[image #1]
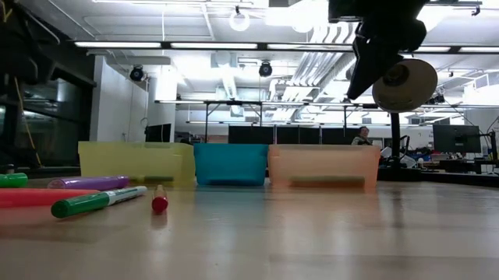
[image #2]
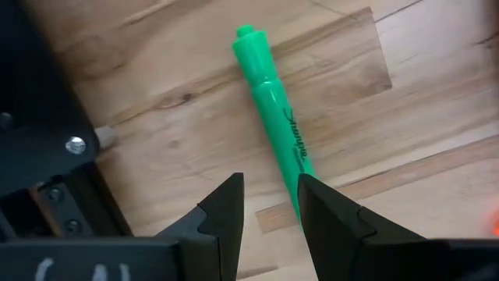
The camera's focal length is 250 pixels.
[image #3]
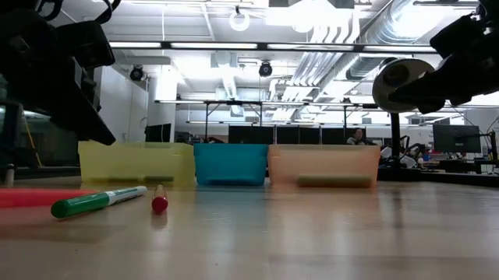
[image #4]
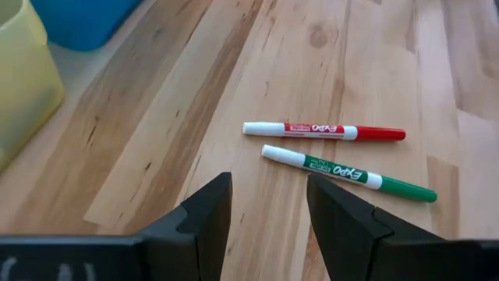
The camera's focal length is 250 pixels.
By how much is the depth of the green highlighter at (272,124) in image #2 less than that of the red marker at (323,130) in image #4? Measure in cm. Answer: 5.9
